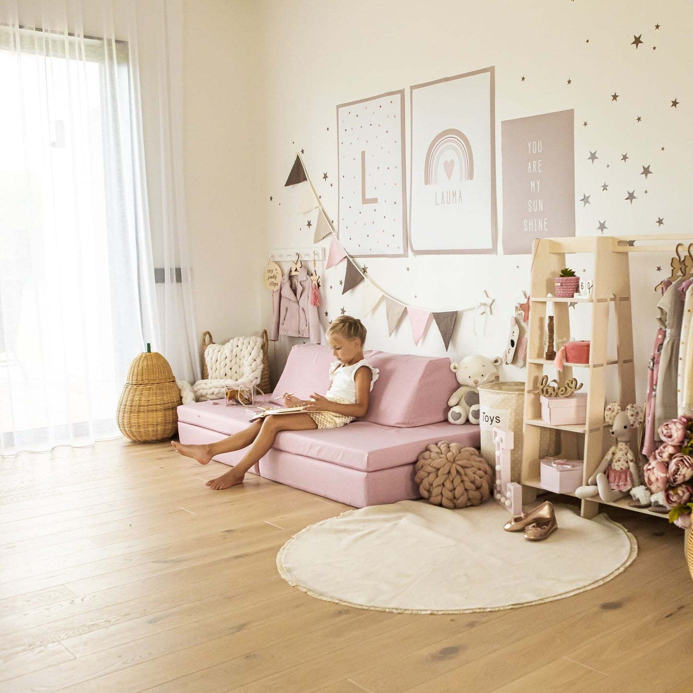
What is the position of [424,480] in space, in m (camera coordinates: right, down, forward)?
(0.32, 0.56, 3.29)

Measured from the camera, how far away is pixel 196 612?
7.57 ft

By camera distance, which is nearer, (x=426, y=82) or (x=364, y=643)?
(x=364, y=643)

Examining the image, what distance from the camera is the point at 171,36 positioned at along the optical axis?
4805 mm

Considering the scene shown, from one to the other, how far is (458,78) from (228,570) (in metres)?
2.52

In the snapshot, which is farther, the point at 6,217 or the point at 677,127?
the point at 6,217

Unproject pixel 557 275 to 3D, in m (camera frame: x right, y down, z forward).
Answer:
(0.87, -0.30, 3.27)

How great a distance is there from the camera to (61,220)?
4.49 meters

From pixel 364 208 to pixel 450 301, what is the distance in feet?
2.70

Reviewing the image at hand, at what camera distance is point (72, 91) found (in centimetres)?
448

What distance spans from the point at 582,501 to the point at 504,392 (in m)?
0.57

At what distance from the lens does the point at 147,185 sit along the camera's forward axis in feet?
15.8

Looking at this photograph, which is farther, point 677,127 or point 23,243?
point 23,243

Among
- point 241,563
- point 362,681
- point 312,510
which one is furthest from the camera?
point 312,510

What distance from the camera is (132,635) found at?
2.17m

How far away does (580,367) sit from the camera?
3088 millimetres

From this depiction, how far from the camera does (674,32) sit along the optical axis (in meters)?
2.94

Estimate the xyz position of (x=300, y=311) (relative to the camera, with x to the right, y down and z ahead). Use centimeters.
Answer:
(-29, -22, 492)

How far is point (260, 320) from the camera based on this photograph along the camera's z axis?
5.37 m

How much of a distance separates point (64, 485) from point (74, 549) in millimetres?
956

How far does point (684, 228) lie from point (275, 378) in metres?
2.94

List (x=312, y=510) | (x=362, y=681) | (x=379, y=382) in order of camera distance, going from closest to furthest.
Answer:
(x=362, y=681) < (x=312, y=510) < (x=379, y=382)

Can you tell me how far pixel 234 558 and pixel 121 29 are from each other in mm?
3360
